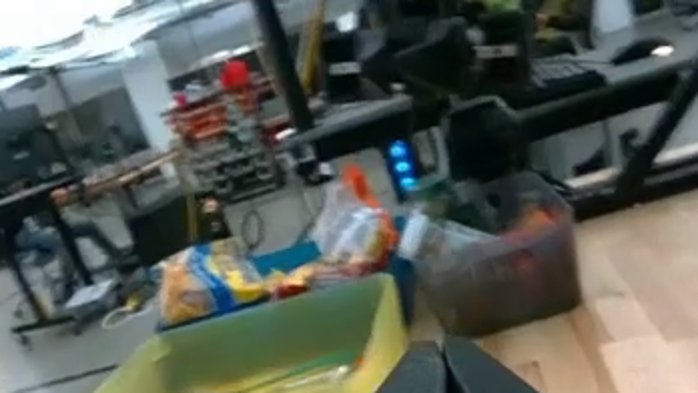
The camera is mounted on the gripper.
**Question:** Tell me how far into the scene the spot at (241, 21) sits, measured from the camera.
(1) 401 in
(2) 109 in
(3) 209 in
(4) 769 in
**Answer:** (3)

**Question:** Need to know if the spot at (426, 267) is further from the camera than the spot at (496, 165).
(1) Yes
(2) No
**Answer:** (2)

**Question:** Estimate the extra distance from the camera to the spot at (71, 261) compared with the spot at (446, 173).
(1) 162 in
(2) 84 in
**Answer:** (1)

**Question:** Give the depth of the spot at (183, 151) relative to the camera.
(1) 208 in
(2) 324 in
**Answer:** (1)

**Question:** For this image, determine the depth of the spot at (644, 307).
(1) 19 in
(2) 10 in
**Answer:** (1)

